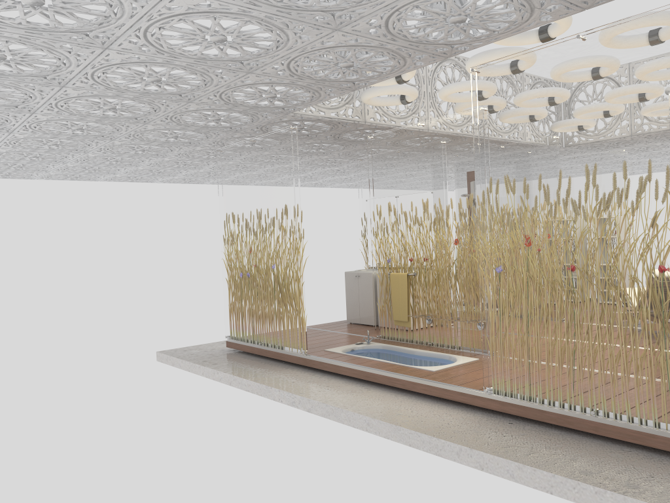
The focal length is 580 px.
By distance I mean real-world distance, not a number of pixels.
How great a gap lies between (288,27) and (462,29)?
50.8 inches

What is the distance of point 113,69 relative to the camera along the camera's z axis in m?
4.84

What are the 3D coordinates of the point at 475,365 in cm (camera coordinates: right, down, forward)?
(138, 112, 571)

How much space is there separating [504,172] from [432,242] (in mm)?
2300

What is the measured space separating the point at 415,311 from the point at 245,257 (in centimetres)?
228

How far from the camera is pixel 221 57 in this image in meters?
4.65

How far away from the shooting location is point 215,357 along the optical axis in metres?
7.59

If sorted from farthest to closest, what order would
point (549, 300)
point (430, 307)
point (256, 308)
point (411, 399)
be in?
1. point (256, 308)
2. point (430, 307)
3. point (411, 399)
4. point (549, 300)

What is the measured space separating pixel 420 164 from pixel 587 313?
321 centimetres

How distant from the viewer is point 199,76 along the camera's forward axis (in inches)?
203

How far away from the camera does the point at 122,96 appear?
570 centimetres

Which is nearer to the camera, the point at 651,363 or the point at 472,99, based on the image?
the point at 651,363

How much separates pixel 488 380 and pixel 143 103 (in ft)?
14.2

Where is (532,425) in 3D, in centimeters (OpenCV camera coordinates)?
(148, 130, 435)

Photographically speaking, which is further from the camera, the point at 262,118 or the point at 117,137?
the point at 117,137

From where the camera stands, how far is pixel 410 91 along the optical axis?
697cm

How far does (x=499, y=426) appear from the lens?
437cm

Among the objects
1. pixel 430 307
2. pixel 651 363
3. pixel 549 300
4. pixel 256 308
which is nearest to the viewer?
pixel 651 363

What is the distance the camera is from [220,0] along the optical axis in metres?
3.57

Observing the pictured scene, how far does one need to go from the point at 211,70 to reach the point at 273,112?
1737 millimetres

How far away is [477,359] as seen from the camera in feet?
19.5

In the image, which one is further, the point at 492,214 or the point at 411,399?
the point at 411,399

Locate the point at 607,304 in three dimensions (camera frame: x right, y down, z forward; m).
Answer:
(1.81, 0.35, 3.85)
